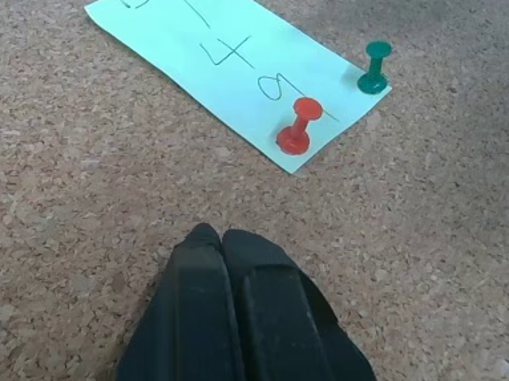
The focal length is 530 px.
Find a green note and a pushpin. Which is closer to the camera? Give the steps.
Green note: at (230, 53), depth ≈ 15.0 cm
Pushpin: at (293, 140), depth ≈ 12.8 cm
Comparison: 12.8 < 15.0
Answer: pushpin
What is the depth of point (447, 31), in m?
0.18
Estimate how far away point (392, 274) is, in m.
0.11
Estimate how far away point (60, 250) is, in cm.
10.2
